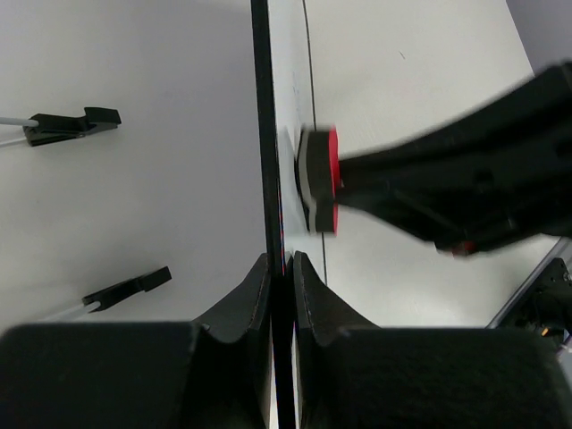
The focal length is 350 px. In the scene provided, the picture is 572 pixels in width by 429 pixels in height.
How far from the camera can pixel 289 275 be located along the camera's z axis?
0.118 metres

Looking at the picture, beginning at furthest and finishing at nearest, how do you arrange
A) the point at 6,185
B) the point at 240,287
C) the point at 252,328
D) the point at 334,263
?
the point at 334,263
the point at 6,185
the point at 240,287
the point at 252,328

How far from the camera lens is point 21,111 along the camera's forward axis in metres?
0.291

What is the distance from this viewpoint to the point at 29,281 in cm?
28.7

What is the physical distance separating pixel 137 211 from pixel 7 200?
9.9cm

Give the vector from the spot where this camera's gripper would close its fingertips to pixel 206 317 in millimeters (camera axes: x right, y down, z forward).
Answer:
(-18, 6, -67)

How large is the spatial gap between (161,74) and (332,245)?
0.258 meters

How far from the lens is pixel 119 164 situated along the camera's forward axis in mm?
321

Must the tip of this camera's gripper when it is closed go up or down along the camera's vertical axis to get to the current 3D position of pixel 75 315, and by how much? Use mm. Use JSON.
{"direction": "down", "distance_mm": 64}

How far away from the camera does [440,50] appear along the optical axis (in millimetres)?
527

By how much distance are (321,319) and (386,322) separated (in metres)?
0.401

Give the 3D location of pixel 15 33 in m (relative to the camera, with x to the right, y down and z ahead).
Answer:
(-0.229, -0.157, 0.293)

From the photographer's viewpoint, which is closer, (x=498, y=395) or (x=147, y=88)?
(x=498, y=395)

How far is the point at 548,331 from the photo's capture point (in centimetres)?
56.4

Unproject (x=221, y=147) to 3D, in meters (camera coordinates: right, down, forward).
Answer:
(-0.069, -0.076, 0.364)

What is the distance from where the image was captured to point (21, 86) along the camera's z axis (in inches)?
11.49

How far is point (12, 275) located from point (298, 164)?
0.262m

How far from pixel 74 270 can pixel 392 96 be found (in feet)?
1.406

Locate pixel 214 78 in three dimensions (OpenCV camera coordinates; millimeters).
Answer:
(-77, -148, 366)

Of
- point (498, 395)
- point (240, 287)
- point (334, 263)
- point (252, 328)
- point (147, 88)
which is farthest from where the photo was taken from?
point (334, 263)

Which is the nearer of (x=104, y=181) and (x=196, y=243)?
(x=104, y=181)

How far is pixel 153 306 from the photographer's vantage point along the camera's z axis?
0.329 m

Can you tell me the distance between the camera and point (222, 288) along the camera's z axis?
35.8 cm

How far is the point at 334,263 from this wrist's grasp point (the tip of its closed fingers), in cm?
27.6

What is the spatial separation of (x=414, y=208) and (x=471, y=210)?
1.24 inches

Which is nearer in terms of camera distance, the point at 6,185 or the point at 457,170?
the point at 457,170

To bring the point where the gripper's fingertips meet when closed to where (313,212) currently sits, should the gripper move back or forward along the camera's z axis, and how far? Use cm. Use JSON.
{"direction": "forward", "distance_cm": 5.3}
